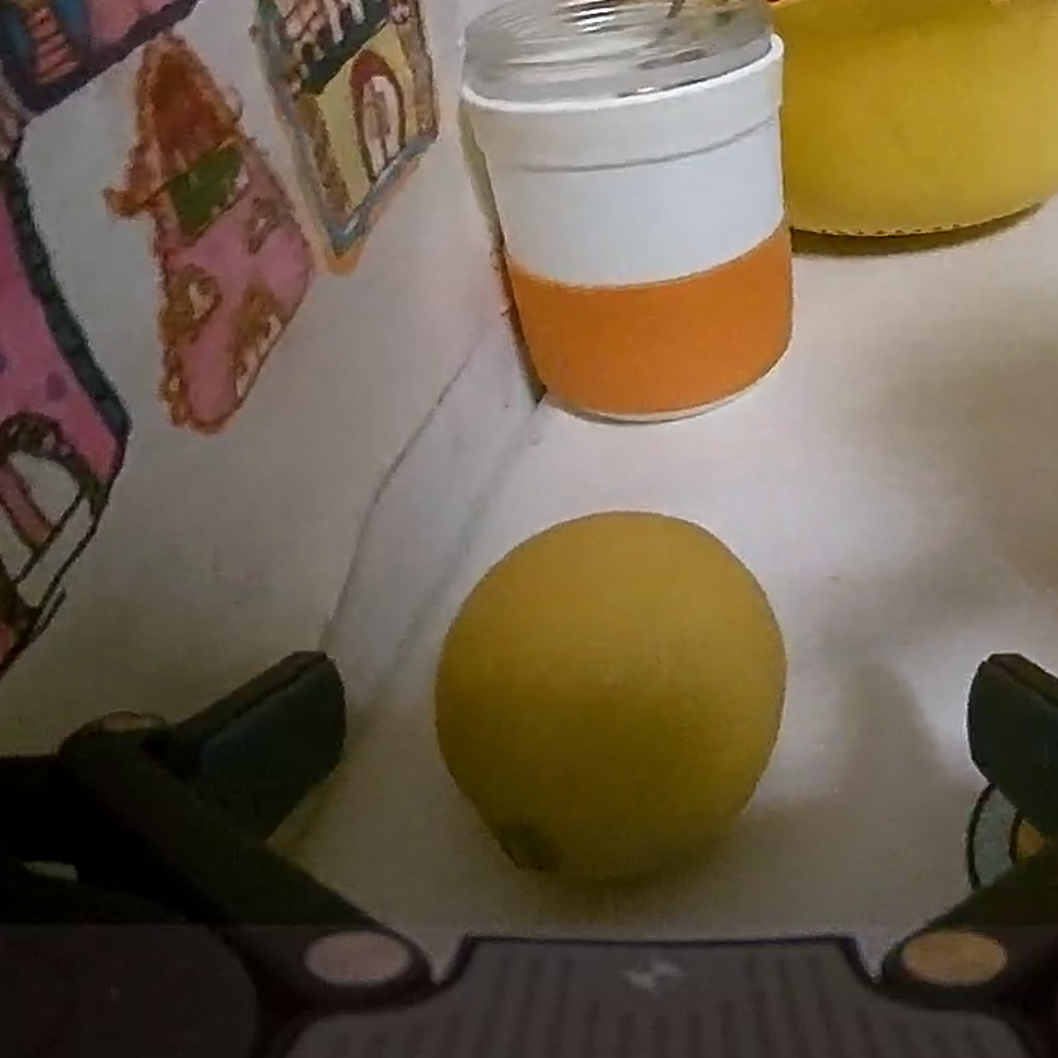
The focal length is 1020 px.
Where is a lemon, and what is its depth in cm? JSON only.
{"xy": [612, 668], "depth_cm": 14.2}
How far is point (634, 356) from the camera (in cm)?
26.4
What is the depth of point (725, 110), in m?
0.234
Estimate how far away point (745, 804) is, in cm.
15.6
